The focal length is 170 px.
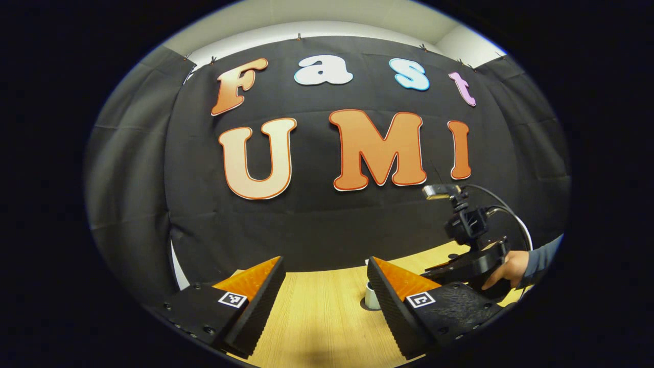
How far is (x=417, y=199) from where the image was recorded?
583 millimetres

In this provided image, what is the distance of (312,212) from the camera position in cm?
57.8

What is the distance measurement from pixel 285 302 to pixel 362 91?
0.901 meters

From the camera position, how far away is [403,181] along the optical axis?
0.563 meters

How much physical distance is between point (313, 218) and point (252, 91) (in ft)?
2.251

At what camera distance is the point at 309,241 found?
578 mm

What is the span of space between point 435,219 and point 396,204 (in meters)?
0.208

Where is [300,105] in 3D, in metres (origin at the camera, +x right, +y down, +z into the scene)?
(-0.100, -0.358, 0.564)

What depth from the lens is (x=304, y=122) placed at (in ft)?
1.855

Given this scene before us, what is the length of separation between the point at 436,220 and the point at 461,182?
223 millimetres

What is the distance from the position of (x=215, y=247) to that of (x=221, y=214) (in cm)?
20.2

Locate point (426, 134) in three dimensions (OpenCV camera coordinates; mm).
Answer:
(408, -239, 542)

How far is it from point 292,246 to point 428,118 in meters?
0.813

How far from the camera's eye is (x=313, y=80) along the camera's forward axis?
550 millimetres

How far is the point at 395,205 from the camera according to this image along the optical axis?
0.583 m

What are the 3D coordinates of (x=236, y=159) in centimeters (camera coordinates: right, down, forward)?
(-34.8, -11.8, 56.7)

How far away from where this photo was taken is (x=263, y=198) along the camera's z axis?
572 millimetres

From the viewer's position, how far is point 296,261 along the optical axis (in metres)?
0.580
